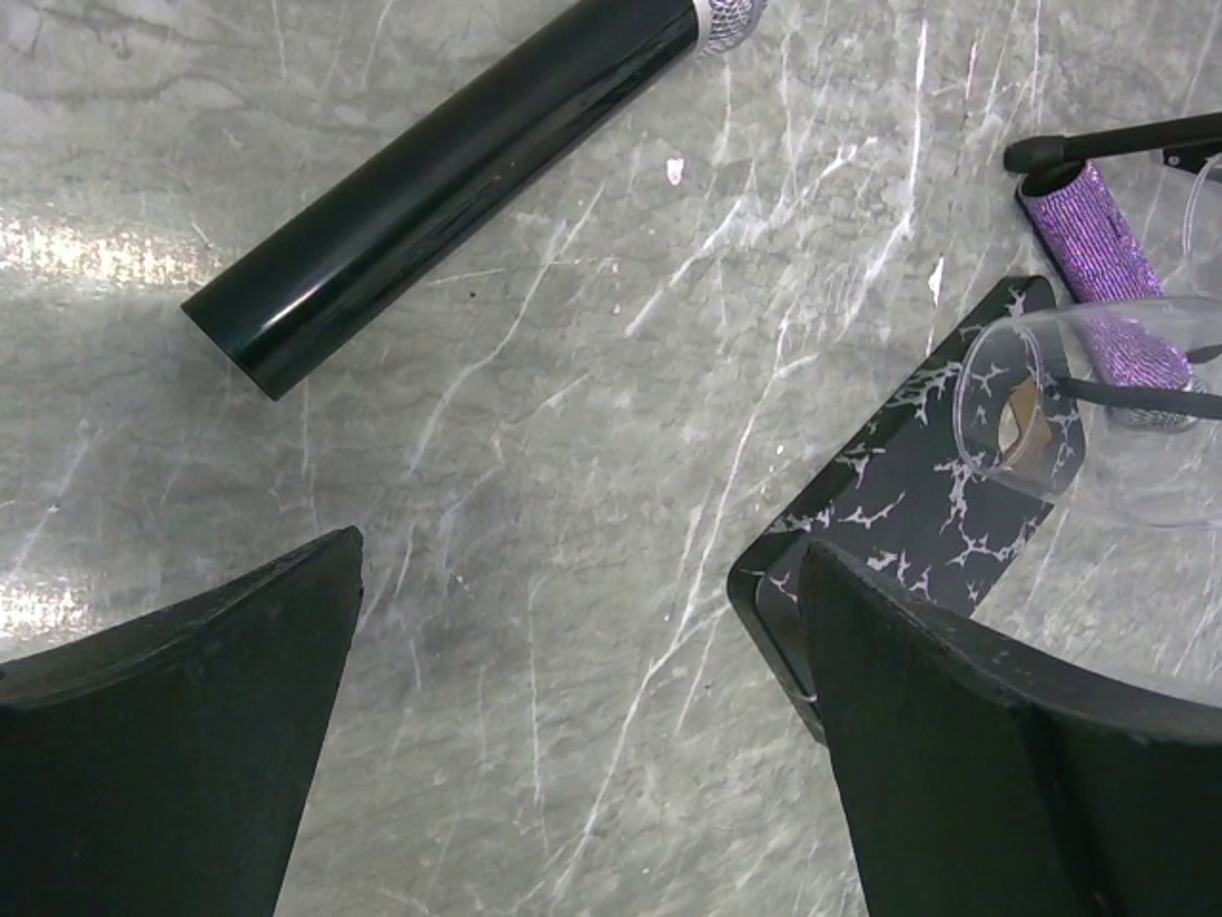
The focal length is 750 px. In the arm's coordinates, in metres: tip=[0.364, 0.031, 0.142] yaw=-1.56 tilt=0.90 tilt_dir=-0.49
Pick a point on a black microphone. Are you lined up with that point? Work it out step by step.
Black microphone: at (291, 304)
Going straight down, the gripper lands at: (398, 472)
Offset right in the picture ≈ -0.038 m
Offset up in the picture ≈ 0.053 m
Picture right, in the arm's axes = (cos(yaw), sin(yaw)) = (cos(-1.56), sin(-1.56)) = (0.011, -1.000)
Picture up, in the arm's axes = (-sin(yaw), cos(yaw)) = (1.000, 0.011)
Move = offset right × picture right + offset up × picture up = -0.038 × (0.011, -1.000) + 0.053 × (1.000, 0.011) = (0.053, 0.039) m
New position = tip + move = (0.364, 0.031) + (0.053, 0.039) = (0.417, 0.070) m
Distance to move = √(0.053² + 0.039²) = 0.066 m
Lined up (within 0.02 m)? 0.066 ≥ 0.02, so no
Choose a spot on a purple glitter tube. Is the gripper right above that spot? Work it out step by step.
Purple glitter tube: at (1093, 247)
Going straight down, the gripper lands at: (398, 472)
Offset right in the picture ≈ 0.386 m
Offset up in the picture ≈ 0.111 m
Picture right, in the arm's axes = (cos(yaw), sin(yaw)) = (cos(-1.56), sin(-1.56)) = (0.011, -1.000)
Picture up, in the arm's axes = (-sin(yaw), cos(yaw)) = (1.000, 0.011)
Move = offset right × picture right + offset up × picture up = 0.386 × (0.011, -1.000) + 0.111 × (1.000, 0.011) = (0.115, -0.385) m
New position = tip + move = (0.364, 0.031) + (0.115, -0.385) = (0.479, -0.354) m
Distance to move = √(0.115² + (-0.385)²) = 0.402 m
Lined up (within 0.02 m)? 0.402 ≥ 0.02, so no
